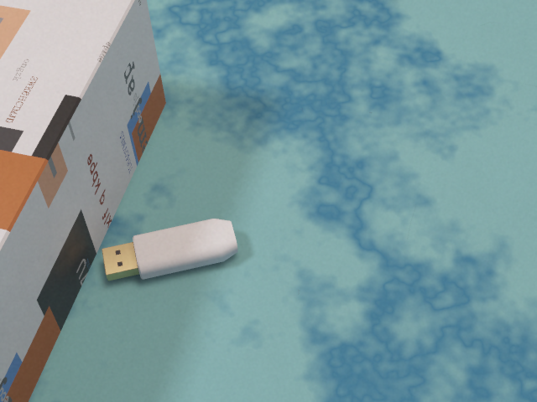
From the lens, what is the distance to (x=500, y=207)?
1.144ft

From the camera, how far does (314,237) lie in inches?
13.52

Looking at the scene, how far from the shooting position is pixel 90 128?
313 millimetres

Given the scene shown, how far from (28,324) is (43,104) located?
0.238 ft

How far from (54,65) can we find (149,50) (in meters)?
0.054

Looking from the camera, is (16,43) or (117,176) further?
(117,176)

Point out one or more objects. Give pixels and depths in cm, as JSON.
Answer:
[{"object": "plug", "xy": [171, 249], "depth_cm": 33.1}]

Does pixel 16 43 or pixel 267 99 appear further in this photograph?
pixel 267 99

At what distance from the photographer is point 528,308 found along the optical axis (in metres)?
0.322

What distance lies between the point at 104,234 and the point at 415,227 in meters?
0.119

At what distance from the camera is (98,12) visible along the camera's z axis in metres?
0.326

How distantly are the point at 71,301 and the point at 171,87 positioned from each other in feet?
0.370

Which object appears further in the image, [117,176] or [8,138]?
[117,176]

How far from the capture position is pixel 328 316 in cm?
32.3

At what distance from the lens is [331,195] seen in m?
0.355

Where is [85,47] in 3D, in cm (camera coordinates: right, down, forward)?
(-6.4, -5.4, 31.5)

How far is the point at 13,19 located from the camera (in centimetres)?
32.5

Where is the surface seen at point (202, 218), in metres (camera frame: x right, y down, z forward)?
(-0.026, 0.007, 0.351)
